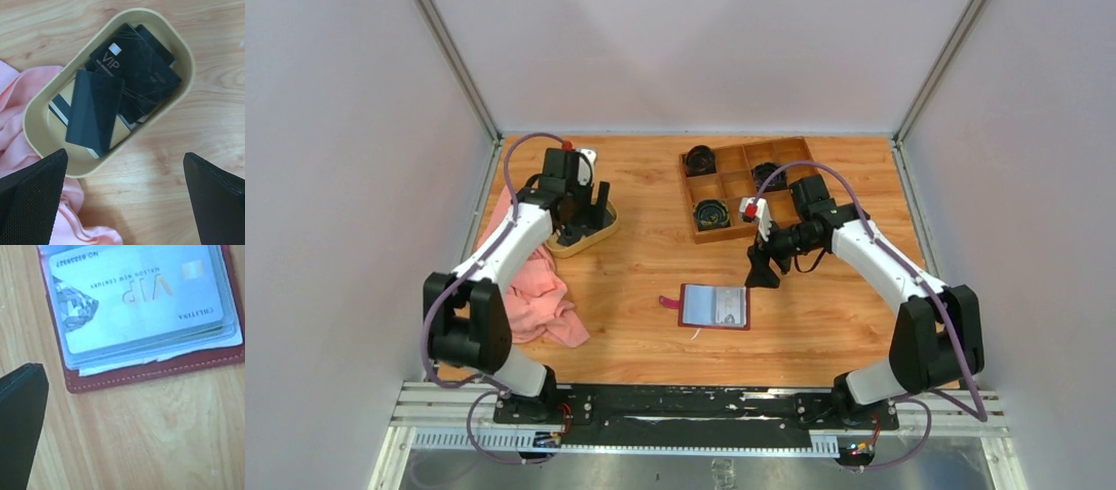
(1) please estimate depth for the card holder at [137, 246]
Measure in metres. Use a full sentence.
Solution: Along the camera's viewing axis, the card holder at [137, 246] is 0.246 m out.
(2) The spot at [97, 320] is how far from the camera, in metres? Use a full sentence.
Solution: The range from the camera to the spot at [97, 320] is 0.259 m.
(3) Estimate the true distance between the pale card at [143, 286] and the card holder at [137, 246]. Measure in metres. Use a full sentence.
Solution: Between the pale card at [143, 286] and the card holder at [137, 246], the distance is 0.021 m.
(4) Q: distance between the spot at [32, 453] and the spot at [97, 320], in metres? Use a full sentence.
Solution: From the spot at [32, 453] to the spot at [97, 320] it is 0.127 m.
(5) depth of the spot at [97, 443]
Measure in metres. Use a full sentence.
Solution: In camera coordinates, the spot at [97, 443] has a depth of 0.284 m.
(6) What's the camera depth reading for the pale card at [143, 286], in metres? Use a full sentence.
Solution: The distance from the camera to the pale card at [143, 286] comes out to 0.248 m.
(7) Estimate the camera's range to the spot at [111, 417]. Measure in metres. Use a full sentence.
Solution: The spot at [111, 417] appears at a camera distance of 0.279 m.
(8) Which is closest to the camera between the spot at [32, 453] and the spot at [7, 273]? Use a full sentence.
Solution: Depth-wise, of the spot at [32, 453] and the spot at [7, 273], the nearer is the spot at [32, 453].
